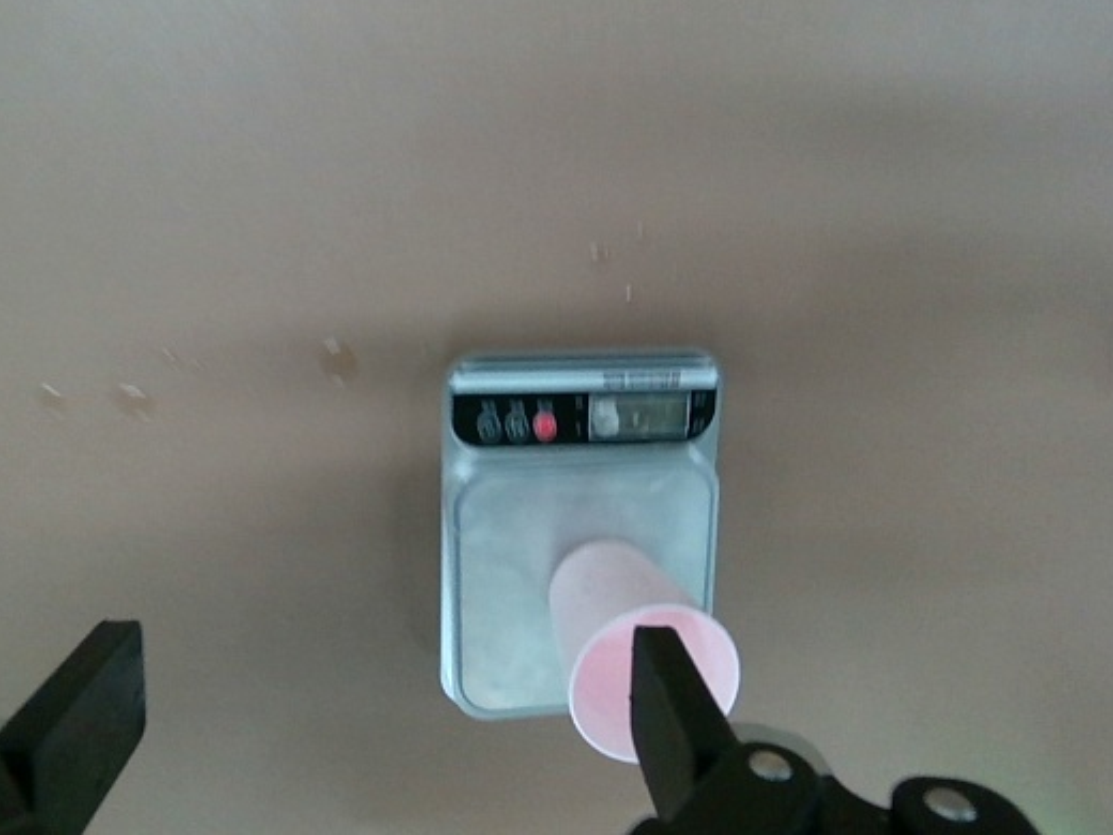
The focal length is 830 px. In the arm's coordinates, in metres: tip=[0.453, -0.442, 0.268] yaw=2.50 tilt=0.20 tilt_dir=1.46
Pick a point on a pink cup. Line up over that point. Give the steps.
Pink cup: at (611, 594)
Where the gripper would land: (367, 315)
Error right in the image: about 0.102 m
Error up in the image: about -0.111 m
Image right, in the arm's axes = (cos(yaw), sin(yaw)) = (cos(2.50), sin(2.50)) = (-0.801, 0.598)
Image up, in the arm's axes = (-sin(yaw), cos(yaw)) = (-0.598, -0.801)
Move = error right * image right + error up * image up = 0.102 * (-0.801, 0.598) + (-0.111) * (-0.598, -0.801) = (-0.015, 0.150) m
Target = tip + move = (0.453, -0.442) + (-0.015, 0.150) = (0.438, -0.292) m
Distance to move = sqrt((-0.015)^2 + 0.150^2) = 0.151 m
Already lined up (within 0.02 m)? 0.151 >= 0.02, so no
